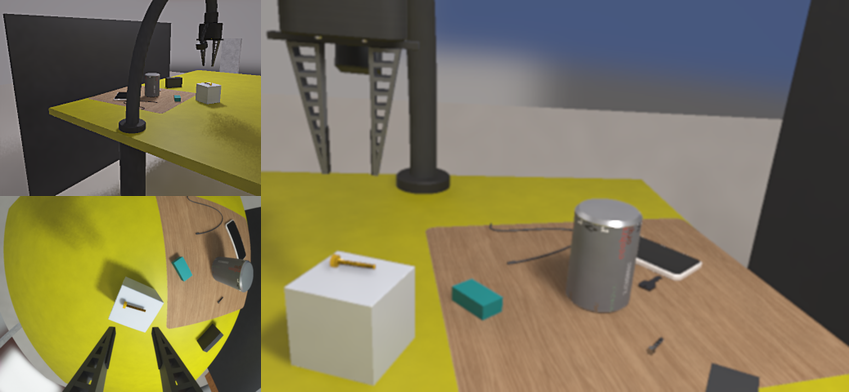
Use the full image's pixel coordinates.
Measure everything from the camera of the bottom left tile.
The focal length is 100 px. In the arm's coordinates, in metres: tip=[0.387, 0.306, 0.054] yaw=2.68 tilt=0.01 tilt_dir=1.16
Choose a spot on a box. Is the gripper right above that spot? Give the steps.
Box: pixel (137, 300)
Spot straight below the gripper: (133, 297)
Gap right in the image ≈ 0.006 m
Gap up in the image ≈ -0.005 m
Image right, in the arm's axes = (cos(yaw), sin(yaw)) = (cos(2.68), sin(2.68)) = (-0.895, 0.445)
Image up, in the arm's axes = (-sin(yaw), cos(yaw)) = (-0.445, -0.895)
Move = gap right × image right + gap up × image up = 0.006 × (-0.895, 0.445) + (-0.005) × (-0.445, -0.895) = (-0.003, 0.007) m
Goal = tip + move = (0.387, 0.306) + (-0.003, 0.007) = (0.384, 0.313) m
Length of the move = √((-0.003)² + 0.007²) = 0.008 m
Lined up (within 0.02 m)? 0.008 < 0.02, so yes
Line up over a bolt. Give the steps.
Bolt: pixel (133, 307)
Spot straight below the gripper: (133, 297)
Gap right in the image ≈ 0.000 m
Gap up in the image ≈ -0.015 m
Image right, in the arm's axes = (cos(yaw), sin(yaw)) = (cos(2.68), sin(2.68)) = (-0.895, 0.445)
Image up, in the arm's axes = (-sin(yaw), cos(yaw)) = (-0.445, -0.895)
Move = gap right × image right + gap up × image up = 0.000 × (-0.895, 0.445) + (-0.015) × (-0.445, -0.895) = (0.007, 0.013) m
Goal = tip + move = (0.387, 0.306) + (0.007, 0.013) = (0.394, 0.319) m
Length of the move = √(0.007² + 0.013²) = 0.015 m
Lined up to begin with (within 0.02 m)? 0.015 < 0.02, so yes
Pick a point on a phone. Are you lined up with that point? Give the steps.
Phone: pixel (232, 241)
Spot straight below the gripper: (133, 297)
Gap right in the image ≈ 0.317 m
Gap up in the image ≈ 0.159 m
Image right, in the arm's axes = (cos(yaw), sin(yaw)) = (cos(2.68), sin(2.68)) = (-0.895, 0.445)
Image up, in the arm's axes = (-sin(yaw), cos(yaw)) = (-0.445, -0.895)
Move = gap right × image right + gap up × image up = 0.317 × (-0.895, 0.445) + 0.159 × (-0.445, -0.895) = (-0.354, -0.001) m
Goal = tip + move = (0.387, 0.306) + (-0.354, -0.001) = (0.033, 0.305) m
Length of the move = √((-0.354)² + (-0.001)²) = 0.354 m
Lined up (within 0.02 m)? 0.354 ≥ 0.02, so no
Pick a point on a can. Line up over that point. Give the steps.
Can: pixel (233, 272)
Spot straight below the gripper: (133, 297)
Gap right in the image ≈ 0.218 m
Gap up in the image ≈ 0.058 m
Image right, in the arm's axes = (cos(yaw), sin(yaw)) = (cos(2.68), sin(2.68)) = (-0.895, 0.445)
Image up, in the arm's axes = (-sin(yaw), cos(yaw)) = (-0.445, -0.895)
Move = gap right × image right + gap up × image up = 0.218 × (-0.895, 0.445) + 0.058 × (-0.445, -0.895) = (-0.221, 0.045) m
Goal = tip + move = (0.387, 0.306) + (-0.221, 0.045) = (0.166, 0.351) m
Length of the move = √((-0.221)² + 0.045²) = 0.226 m
Lined up to begin with (within 0.02 m)? 0.226 ≥ 0.02, so no
